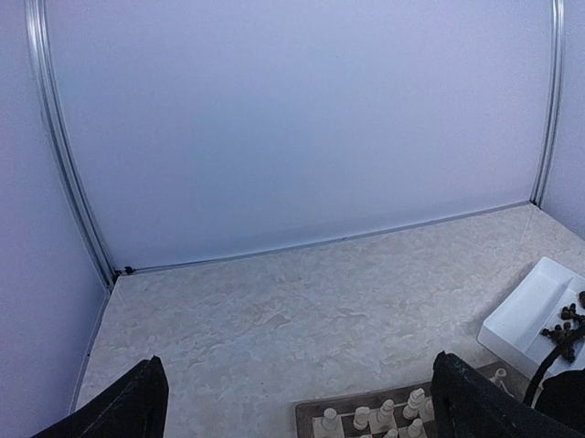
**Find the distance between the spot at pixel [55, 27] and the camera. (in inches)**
Estimated at 15.7 in.

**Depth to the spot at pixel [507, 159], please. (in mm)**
Close to 726 mm.

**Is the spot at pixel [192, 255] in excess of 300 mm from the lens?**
Yep.

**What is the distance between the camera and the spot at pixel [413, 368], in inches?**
It's roughly 15.6 in from the lens.

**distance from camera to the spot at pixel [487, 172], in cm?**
Roughly 73.2 cm.

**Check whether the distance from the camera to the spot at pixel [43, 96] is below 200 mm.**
Nope.

